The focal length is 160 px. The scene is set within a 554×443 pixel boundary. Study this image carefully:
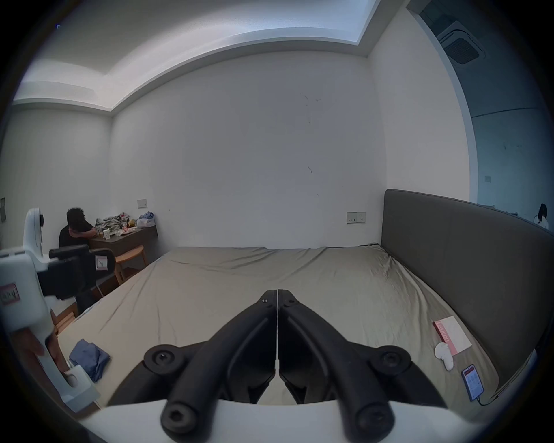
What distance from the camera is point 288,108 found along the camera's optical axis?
3.639ft

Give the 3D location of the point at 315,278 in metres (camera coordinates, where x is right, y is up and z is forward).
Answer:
(0.227, -0.333, 0.910)

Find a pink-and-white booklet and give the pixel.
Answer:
(453, 333)

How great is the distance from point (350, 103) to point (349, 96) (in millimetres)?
81

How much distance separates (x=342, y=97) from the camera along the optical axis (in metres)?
1.032

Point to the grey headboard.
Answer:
(462, 257)

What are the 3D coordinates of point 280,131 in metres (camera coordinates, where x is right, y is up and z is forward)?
(0.029, 0.710, 1.162)

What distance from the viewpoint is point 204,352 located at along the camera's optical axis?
46mm

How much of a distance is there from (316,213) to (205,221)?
972mm

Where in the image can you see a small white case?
(444, 355)

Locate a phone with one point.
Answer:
(472, 381)

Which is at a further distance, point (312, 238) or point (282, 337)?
point (312, 238)

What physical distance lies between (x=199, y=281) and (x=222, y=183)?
799 mm

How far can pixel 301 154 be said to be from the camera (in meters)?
1.189

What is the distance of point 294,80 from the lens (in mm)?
1035

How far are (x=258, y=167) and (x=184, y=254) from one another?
3.228 ft

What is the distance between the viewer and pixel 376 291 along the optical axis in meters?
0.710

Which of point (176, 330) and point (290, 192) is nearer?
point (176, 330)

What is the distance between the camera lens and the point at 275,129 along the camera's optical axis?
3.811ft

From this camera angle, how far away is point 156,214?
143.4 centimetres

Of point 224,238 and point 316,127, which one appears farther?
point 224,238
